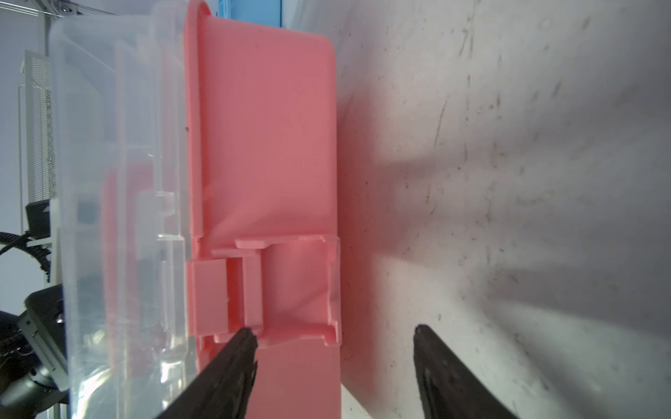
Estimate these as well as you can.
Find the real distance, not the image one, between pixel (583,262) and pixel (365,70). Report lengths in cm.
14.7 centimetres
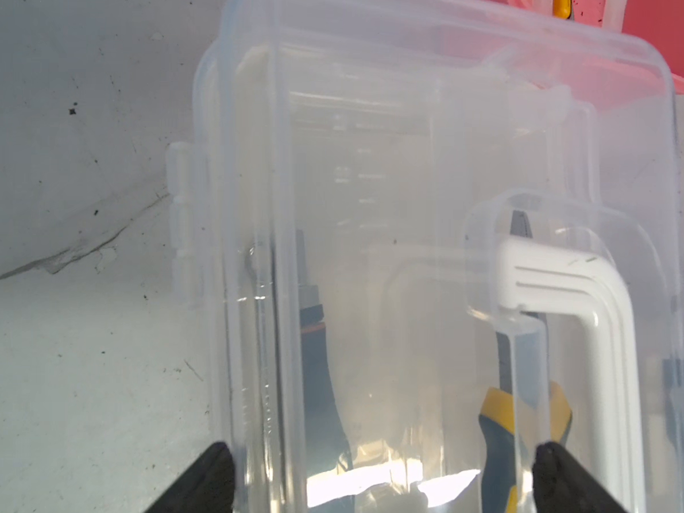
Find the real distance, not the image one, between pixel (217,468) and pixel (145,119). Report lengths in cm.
15.6 centimetres
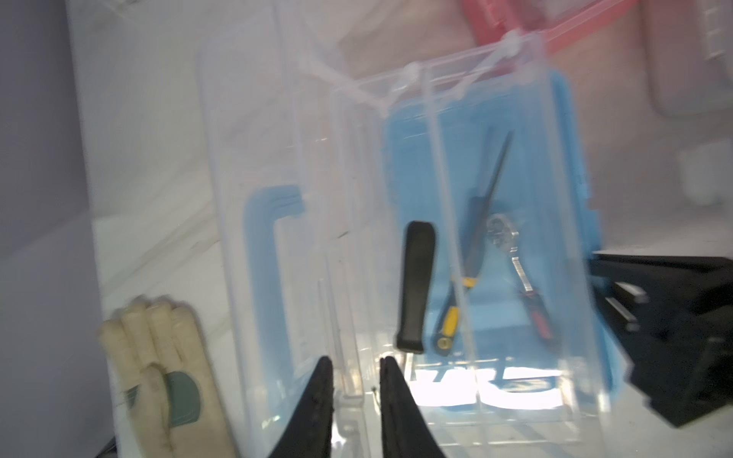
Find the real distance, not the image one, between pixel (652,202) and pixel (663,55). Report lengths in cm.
14.2 centimetres
